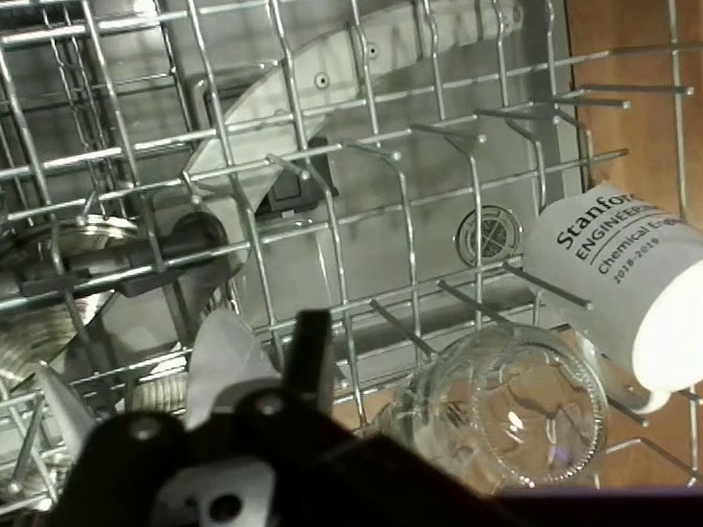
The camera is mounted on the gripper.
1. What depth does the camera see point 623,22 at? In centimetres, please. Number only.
103.8
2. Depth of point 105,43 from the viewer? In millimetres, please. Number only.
725
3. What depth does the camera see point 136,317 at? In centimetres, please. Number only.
39.3
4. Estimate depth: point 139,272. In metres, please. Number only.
0.341
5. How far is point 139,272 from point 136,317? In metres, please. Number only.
0.060
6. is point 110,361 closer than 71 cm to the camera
Yes
